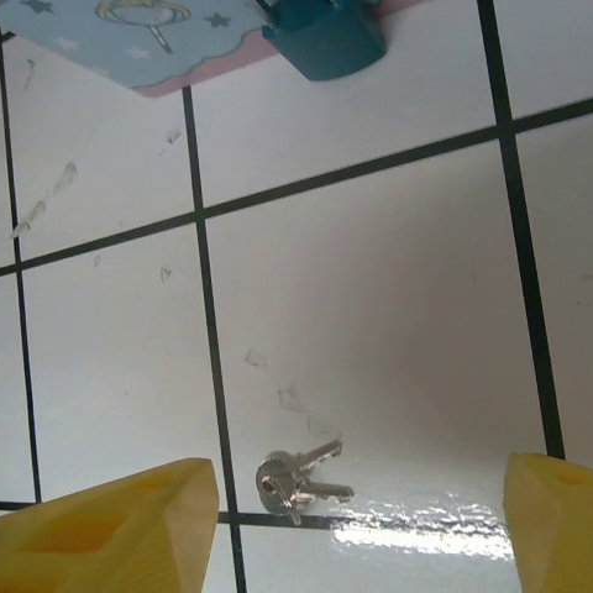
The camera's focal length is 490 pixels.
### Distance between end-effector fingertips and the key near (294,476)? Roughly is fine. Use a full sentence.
The separation between the fingertips and the key near (294,476) measures 0.06 metres.

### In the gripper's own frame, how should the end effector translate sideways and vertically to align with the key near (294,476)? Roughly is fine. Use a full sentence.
The alignment correction needed for the key near (294,476) in the gripper's own frame is 0.02 metres to the left and 0.04 metres down.

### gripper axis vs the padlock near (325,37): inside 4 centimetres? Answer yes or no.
no

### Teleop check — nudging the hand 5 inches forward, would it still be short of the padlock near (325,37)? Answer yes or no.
no

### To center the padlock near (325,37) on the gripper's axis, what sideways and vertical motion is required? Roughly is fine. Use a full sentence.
The in-plane displacement from the gripper axis to the padlock near (325,37) amounts to 0.01 metres to the left and 0.08 metres up.

